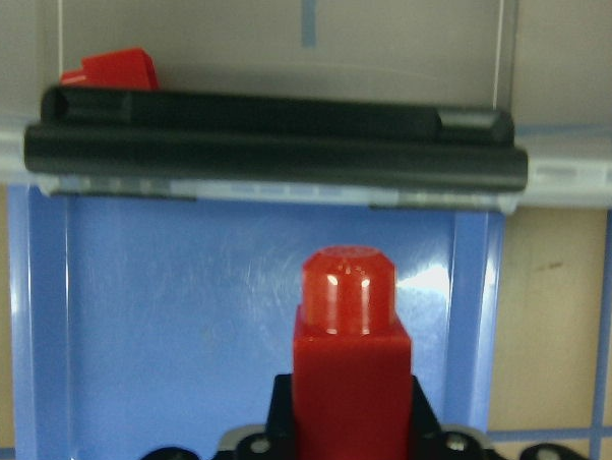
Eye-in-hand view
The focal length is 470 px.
Operator: Is the spot at pixel (x=321, y=81) nearer than 500 millimetres to the camera or not? Answer yes or no.
Robot: yes
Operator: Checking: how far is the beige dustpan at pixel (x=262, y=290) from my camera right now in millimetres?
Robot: I can't tell, because I don't see any beige dustpan.
Operator: How long would a straight line from the spot at pixel (x=116, y=235) to the block at pixel (x=349, y=360) be in millimetres?
Robot: Between the spot at pixel (x=116, y=235) and the block at pixel (x=349, y=360), the distance is 261 millimetres.
